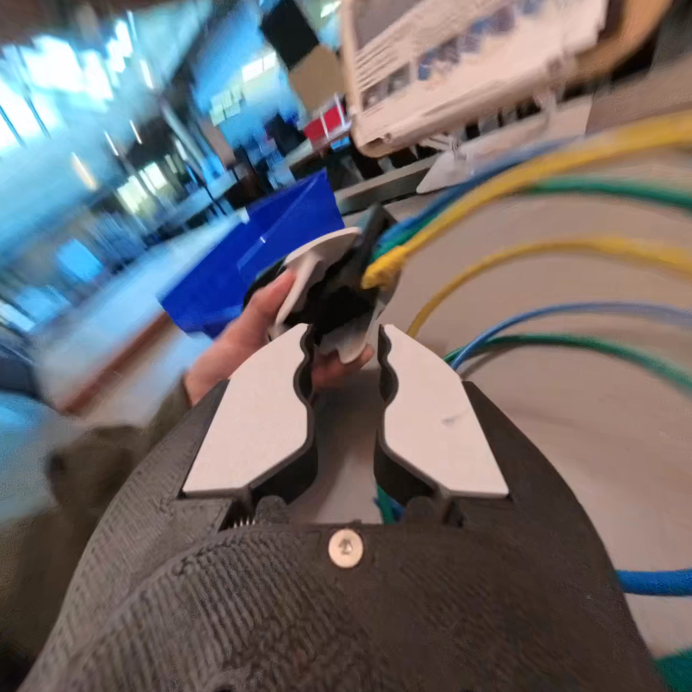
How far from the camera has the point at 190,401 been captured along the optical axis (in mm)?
196

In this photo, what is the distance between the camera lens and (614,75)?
130.0 centimetres

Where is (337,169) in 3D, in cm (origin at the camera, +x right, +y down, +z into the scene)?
(-7.3, -159.6, 262.1)

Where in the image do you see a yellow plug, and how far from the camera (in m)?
[385, 267], 0.153 m

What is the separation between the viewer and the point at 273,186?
4220mm

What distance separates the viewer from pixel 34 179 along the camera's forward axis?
4.125m

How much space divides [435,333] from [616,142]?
18.4 cm

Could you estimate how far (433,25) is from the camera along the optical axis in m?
0.340

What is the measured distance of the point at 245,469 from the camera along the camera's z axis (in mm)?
67

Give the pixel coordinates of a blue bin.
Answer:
[269,254]

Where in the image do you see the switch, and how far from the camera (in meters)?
[329, 299], 0.178 meters

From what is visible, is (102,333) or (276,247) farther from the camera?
(102,333)

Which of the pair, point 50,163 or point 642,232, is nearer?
point 642,232

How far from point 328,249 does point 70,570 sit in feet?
0.866

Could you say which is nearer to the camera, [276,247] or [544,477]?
[544,477]

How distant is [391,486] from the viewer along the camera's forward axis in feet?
0.245

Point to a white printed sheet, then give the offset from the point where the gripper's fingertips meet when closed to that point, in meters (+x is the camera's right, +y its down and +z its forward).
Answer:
[449, 56], offset (0.121, -0.331, 0.195)

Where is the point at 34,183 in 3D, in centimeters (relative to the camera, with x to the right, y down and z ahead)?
(-443.7, -231.5, 413.9)

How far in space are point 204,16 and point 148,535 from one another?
7.308 meters

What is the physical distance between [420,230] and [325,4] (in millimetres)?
6948

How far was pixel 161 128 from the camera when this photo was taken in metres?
4.714
